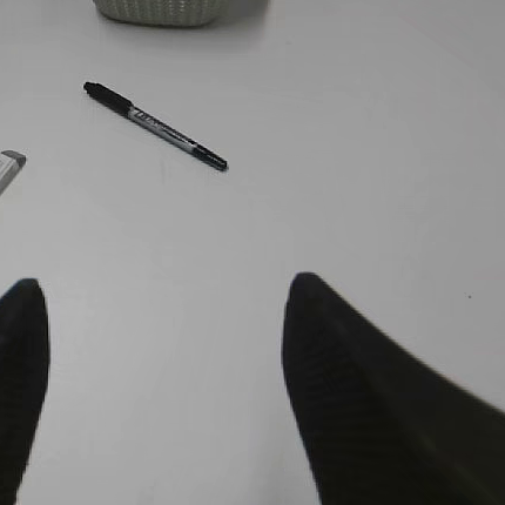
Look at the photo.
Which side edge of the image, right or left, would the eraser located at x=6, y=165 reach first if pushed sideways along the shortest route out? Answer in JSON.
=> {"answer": "left"}
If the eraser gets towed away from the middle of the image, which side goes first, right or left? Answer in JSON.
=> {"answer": "left"}
